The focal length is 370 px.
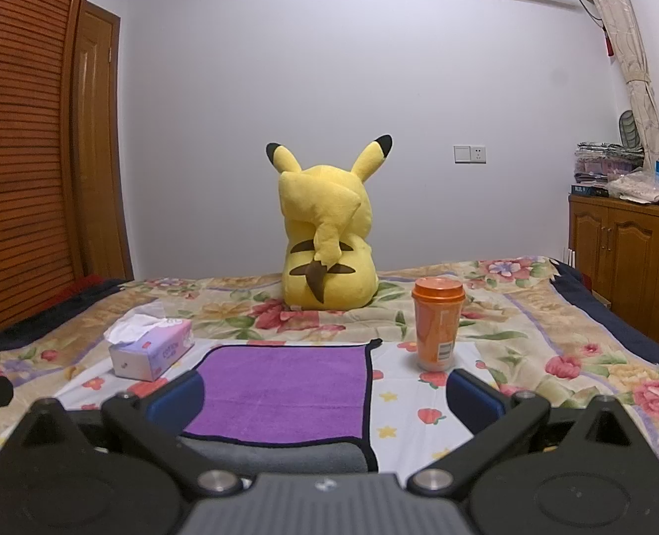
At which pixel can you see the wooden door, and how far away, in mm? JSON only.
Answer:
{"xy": [97, 150], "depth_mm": 1725}

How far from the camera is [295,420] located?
436 mm

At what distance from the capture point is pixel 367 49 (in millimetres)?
1684

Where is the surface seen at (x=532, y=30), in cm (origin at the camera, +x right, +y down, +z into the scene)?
(114.6, -136.7, 152.8)

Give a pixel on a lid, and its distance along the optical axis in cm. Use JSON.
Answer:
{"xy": [439, 289], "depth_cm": 51.6}

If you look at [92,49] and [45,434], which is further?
[92,49]

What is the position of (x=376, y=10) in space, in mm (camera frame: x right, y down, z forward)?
(254, -1400, 1626)

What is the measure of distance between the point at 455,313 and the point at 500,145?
1.564m

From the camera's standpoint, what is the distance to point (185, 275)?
2.067 metres

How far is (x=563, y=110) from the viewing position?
160.4 cm

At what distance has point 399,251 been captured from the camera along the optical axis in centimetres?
191.2

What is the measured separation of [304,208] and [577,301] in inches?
29.73

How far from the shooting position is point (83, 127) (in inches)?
62.42

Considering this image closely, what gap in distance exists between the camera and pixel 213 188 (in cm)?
193.1

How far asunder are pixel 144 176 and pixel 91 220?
420 mm

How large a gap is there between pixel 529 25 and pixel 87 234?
2.374 meters

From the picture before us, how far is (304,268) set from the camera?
0.883 m

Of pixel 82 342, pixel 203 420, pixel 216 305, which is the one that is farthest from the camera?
pixel 216 305

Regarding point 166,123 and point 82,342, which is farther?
point 166,123
